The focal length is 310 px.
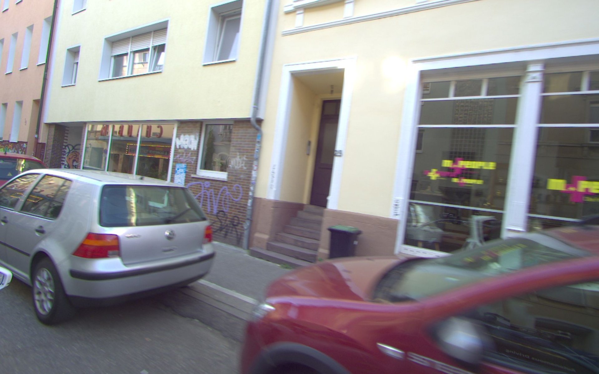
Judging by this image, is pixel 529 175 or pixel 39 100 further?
pixel 39 100

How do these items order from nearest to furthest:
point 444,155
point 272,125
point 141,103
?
point 272,125
point 141,103
point 444,155

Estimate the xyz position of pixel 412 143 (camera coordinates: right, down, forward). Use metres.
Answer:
(1.88, -0.83, 5.19)

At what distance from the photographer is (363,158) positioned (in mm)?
5605

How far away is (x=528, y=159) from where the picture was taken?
438 cm

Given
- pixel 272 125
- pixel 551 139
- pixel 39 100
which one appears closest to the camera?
pixel 272 125

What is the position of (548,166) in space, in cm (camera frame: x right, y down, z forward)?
(647, -72, 805)

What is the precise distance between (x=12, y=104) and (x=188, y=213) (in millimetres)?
16817

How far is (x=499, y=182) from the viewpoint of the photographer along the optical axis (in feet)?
28.1

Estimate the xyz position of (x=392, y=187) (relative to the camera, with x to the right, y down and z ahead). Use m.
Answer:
(1.57, -0.14, 5.30)

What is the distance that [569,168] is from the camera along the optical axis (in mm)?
10812

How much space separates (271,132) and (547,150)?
7.24 metres

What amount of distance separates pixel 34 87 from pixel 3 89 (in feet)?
13.4

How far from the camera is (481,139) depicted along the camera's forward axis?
8877 millimetres

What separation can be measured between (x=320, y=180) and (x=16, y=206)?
5.56m

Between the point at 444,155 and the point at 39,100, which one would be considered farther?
the point at 39,100

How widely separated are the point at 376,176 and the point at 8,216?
200 inches

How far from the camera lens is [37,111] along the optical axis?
13.2 metres

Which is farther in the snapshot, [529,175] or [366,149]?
[366,149]

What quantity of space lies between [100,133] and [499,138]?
517 inches

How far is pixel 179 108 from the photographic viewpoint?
8.09 meters

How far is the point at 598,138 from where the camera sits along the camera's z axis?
24.0 ft

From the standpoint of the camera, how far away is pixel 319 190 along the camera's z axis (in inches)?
299
